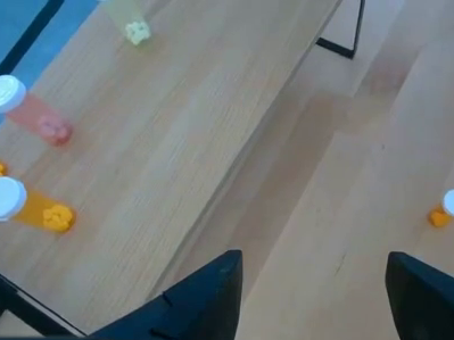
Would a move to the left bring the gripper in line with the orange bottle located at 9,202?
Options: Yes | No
Yes

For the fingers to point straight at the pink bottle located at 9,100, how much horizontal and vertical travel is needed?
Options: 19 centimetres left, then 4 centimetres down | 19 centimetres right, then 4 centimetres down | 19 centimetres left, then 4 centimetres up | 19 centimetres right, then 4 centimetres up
19 centimetres left, then 4 centimetres up

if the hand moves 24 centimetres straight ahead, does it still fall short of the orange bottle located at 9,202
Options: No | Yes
No

